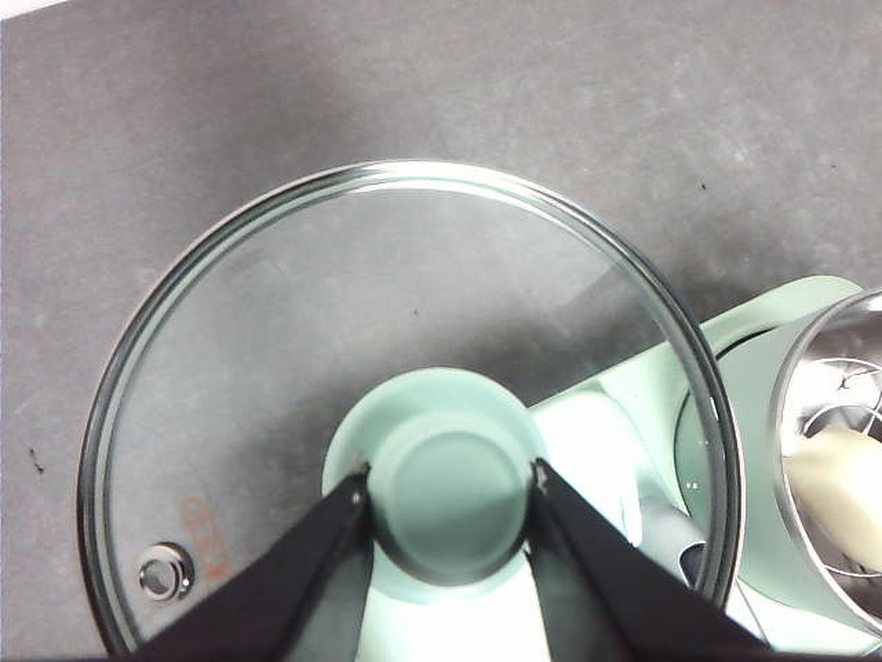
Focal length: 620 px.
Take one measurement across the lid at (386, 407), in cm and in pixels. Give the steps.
True size ~ 15.3 cm
Edges: (94, 403), (728, 412)
Apparent size = sqrt((728 - 94)**2 + (412 - 403)**2) = 634 px
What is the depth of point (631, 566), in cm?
8.2
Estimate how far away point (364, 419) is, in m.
0.127
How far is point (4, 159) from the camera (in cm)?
39.2
